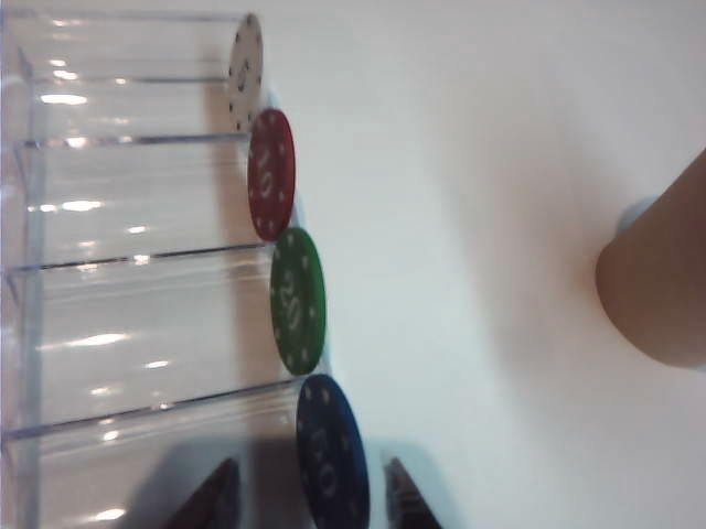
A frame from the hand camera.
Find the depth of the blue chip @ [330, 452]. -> 10.7 centimetres
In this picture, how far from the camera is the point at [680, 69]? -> 26.4 centimetres
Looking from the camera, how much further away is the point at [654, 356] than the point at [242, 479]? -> 4.6 centimetres
